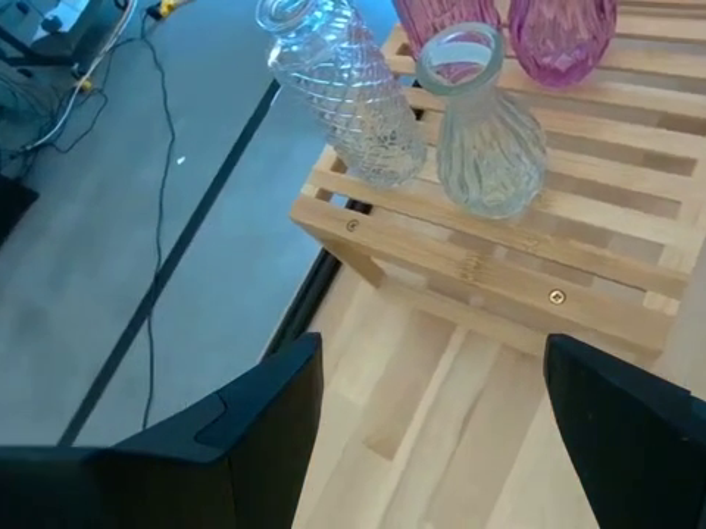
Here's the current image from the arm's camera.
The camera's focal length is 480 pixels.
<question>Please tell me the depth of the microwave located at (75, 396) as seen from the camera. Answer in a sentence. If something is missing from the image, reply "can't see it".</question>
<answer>can't see it</answer>
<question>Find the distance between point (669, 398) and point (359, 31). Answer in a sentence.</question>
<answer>Measured in 3D, the distance from point (669, 398) to point (359, 31) is 0.221 m.</answer>
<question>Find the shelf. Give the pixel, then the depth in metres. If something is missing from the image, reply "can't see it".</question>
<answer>(577, 235), 0.264 m</answer>
